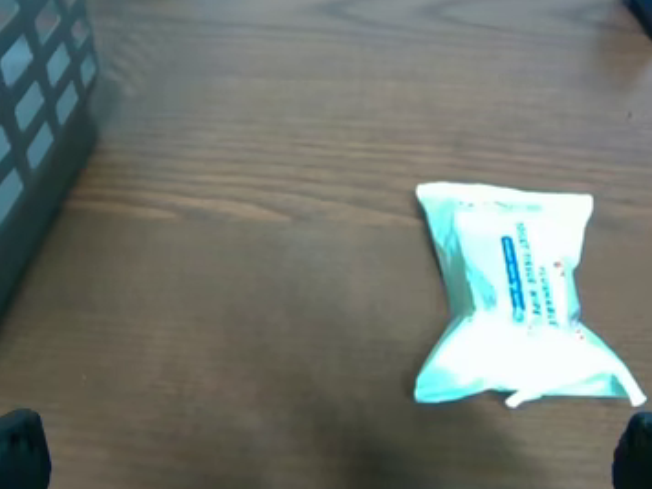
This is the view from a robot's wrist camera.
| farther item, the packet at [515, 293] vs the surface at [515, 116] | The surface at [515, 116]. |
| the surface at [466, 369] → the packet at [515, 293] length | 1.4 in. |
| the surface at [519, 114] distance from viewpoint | 14.7 in. |
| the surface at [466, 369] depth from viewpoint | 8.9 in. |
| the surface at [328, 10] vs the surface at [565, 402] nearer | The surface at [565, 402]. |
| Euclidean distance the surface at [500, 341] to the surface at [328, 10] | 13.5 in. |
